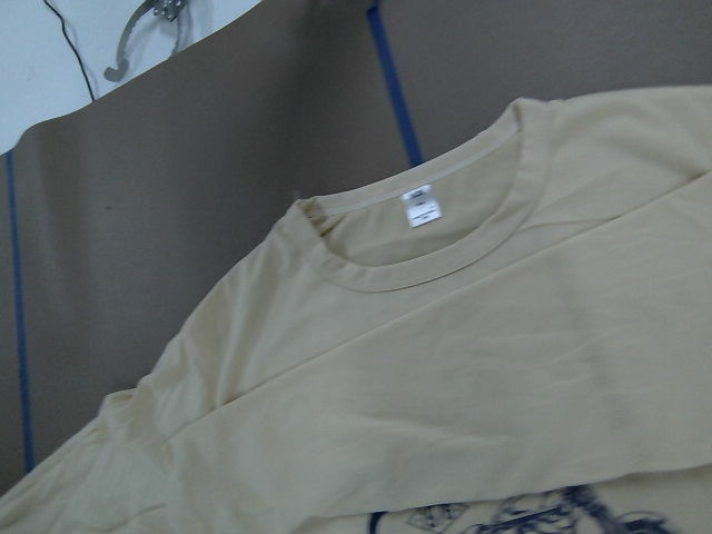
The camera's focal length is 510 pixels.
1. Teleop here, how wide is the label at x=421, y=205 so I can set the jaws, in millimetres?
About 21 millimetres across.
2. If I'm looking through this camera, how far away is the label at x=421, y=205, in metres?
About 0.358 metres from the camera.
